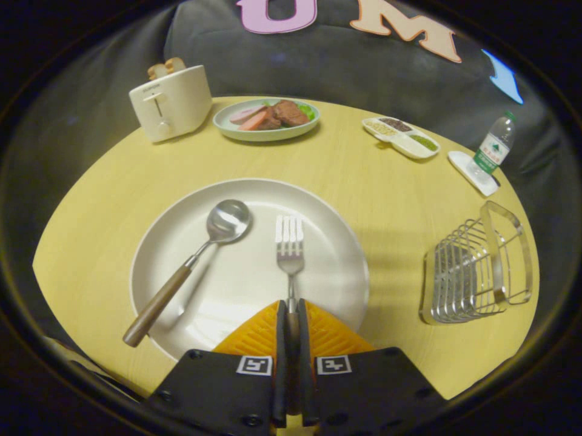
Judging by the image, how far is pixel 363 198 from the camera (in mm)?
243

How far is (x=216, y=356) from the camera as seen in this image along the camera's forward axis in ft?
0.199

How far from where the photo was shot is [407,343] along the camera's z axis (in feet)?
0.430

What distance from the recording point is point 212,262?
0.178 m

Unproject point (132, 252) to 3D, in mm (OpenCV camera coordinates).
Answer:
(-197, 46, 185)

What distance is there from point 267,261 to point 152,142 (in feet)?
1.389

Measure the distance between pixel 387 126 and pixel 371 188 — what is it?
0.239 meters

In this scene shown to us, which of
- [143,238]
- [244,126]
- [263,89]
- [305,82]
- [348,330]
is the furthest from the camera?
[263,89]

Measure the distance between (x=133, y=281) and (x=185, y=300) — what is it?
5.6 centimetres

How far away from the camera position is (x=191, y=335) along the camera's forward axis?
12.8 cm

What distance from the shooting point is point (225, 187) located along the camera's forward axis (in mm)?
206

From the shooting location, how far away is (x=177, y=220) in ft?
0.612

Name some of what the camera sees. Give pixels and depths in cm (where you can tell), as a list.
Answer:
- wire cutlery holder [475,269]
- white coaster [472,172]
- divided snack dish [401,137]: 33.1 cm
- water bottle [493,148]
- fork [290,251]: 18.2 cm
- spoon [229,220]: 19.7 cm

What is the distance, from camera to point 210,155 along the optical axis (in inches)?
11.66

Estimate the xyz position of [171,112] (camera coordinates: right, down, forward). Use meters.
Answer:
(-0.229, -0.234, 0.277)

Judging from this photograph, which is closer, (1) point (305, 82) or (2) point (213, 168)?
(2) point (213, 168)

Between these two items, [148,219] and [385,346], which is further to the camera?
[148,219]

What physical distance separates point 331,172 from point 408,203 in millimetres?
119
